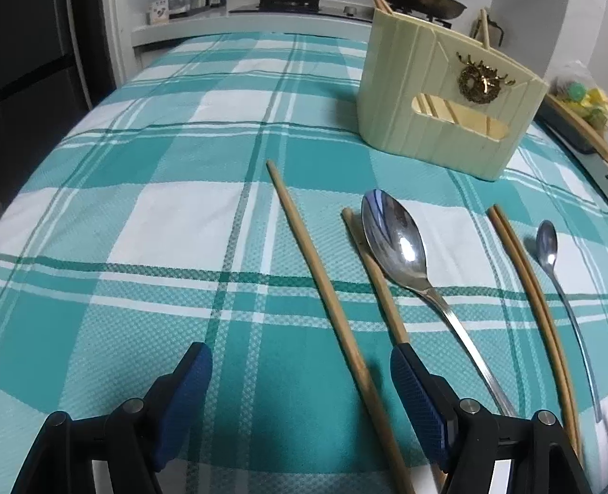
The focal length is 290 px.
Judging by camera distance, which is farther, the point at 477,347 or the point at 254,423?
the point at 477,347

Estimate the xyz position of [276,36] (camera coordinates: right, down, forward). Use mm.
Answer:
(-60, -492, 545)

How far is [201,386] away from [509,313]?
184 mm

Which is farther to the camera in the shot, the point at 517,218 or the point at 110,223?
the point at 517,218

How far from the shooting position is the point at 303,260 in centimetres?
16.3

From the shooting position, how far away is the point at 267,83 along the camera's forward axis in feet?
1.096

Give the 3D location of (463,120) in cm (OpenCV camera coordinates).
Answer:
(13.9, -11.4, 21.0)

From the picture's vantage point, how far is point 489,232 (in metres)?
0.199

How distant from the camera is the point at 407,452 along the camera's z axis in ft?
0.332

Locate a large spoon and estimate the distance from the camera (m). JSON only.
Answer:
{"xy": [401, 252], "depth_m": 0.155}

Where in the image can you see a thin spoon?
(551,252)

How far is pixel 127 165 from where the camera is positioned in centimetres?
21.0

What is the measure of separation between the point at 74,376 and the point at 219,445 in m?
0.086

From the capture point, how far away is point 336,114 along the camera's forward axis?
11.31 inches

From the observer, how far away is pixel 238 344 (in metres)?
0.129

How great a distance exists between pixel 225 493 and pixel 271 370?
0.062 m

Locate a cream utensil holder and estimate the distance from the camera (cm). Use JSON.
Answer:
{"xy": [438, 105], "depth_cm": 20.6}

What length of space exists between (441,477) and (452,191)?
212 mm

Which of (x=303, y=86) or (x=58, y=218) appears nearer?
(x=58, y=218)

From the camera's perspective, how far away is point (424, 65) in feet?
0.579
